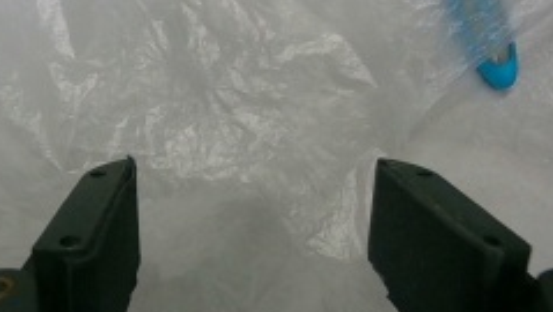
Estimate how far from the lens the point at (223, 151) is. It's roughly 5.8 inches from the lens.
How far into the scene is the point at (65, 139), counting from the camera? 5.7 inches or so.
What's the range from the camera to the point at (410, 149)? It's about 6.1 inches away.
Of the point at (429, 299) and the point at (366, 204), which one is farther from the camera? My answer is the point at (366, 204).
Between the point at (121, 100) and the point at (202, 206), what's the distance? I'd say 1.7 inches.
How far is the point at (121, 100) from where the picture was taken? 5.9 inches, roughly.
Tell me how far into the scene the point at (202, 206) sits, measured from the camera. 5.5 inches.
